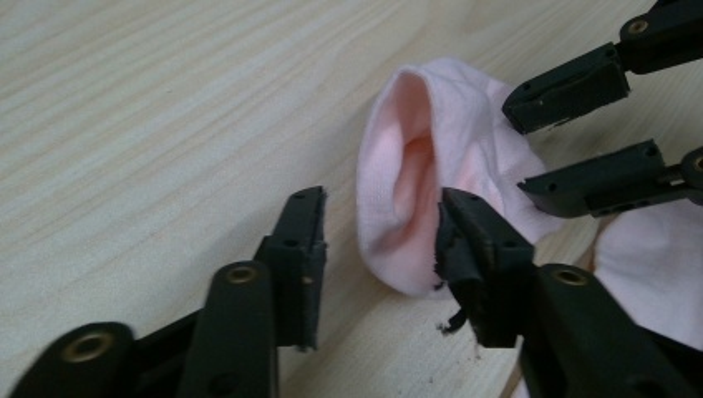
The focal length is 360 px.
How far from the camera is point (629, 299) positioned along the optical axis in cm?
13.6

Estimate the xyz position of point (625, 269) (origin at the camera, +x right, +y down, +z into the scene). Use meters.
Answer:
(0.109, 0.028, 0.142)

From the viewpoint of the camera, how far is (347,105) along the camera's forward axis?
15.1 centimetres

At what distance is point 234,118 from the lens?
0.138 m

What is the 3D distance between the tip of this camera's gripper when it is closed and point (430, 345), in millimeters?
47

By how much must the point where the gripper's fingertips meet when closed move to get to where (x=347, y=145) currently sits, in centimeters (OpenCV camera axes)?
(-1.1, -2.9, 3.1)

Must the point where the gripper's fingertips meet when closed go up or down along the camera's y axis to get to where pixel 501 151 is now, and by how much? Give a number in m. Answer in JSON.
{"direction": "up", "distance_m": 0.027}

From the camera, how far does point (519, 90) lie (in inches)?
5.76

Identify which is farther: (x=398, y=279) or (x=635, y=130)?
(x=635, y=130)

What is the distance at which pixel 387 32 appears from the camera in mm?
170

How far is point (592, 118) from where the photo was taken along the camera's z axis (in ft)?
0.584

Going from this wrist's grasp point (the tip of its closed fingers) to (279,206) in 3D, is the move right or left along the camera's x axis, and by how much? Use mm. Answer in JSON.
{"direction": "left", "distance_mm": 36}

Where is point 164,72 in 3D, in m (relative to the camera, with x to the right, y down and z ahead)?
(-0.073, -0.049, 0.139)

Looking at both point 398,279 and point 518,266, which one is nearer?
point 518,266

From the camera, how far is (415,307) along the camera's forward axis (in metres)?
0.127

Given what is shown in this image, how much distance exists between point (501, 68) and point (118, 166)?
0.172 metres

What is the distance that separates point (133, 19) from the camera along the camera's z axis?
145 mm

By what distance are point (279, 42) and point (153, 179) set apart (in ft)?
0.257

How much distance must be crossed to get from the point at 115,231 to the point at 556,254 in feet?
0.534

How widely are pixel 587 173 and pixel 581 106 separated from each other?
0.041m

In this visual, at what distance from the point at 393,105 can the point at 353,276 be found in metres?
0.059

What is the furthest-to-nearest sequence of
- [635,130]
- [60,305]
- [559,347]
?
[635,130] → [60,305] → [559,347]

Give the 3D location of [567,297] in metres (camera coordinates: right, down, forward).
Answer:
(0.038, 0.017, 0.063)

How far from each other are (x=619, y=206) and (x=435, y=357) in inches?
3.10

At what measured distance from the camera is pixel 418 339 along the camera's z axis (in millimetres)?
123

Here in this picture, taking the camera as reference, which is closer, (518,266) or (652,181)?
(518,266)

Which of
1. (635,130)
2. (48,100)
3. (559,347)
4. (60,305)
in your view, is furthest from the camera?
(635,130)
